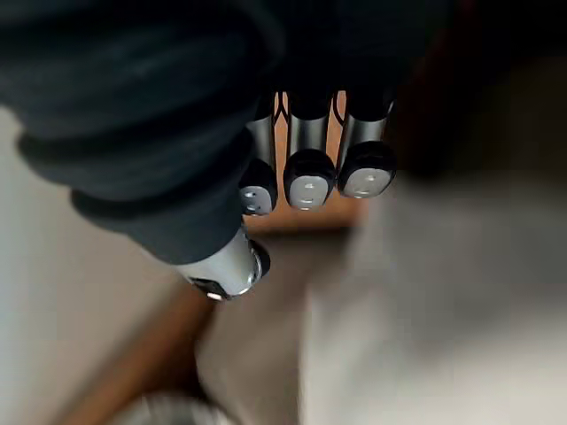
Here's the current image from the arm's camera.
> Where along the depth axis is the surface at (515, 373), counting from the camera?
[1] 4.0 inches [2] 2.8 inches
[1]
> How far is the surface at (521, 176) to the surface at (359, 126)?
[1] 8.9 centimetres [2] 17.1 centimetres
[1]
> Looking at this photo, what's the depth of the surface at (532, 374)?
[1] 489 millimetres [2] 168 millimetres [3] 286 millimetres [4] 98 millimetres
[4]
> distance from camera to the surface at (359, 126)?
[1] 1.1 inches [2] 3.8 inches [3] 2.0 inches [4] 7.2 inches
[2]
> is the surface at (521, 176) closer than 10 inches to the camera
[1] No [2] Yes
[2]
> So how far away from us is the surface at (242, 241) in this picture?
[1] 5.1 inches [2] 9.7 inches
[1]
